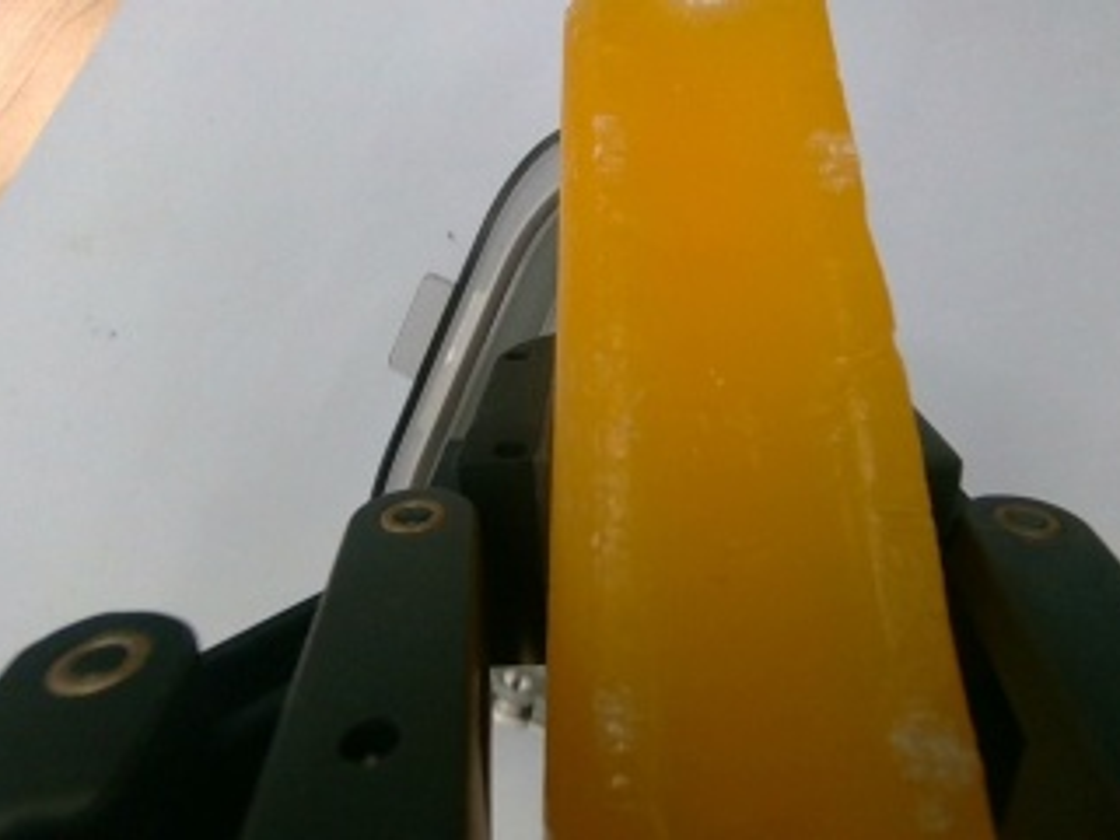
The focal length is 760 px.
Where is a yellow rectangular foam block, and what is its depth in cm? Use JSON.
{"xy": [757, 705], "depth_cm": 6.5}
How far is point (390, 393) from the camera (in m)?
0.21
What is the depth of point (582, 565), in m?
0.07
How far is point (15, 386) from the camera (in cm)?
21.6
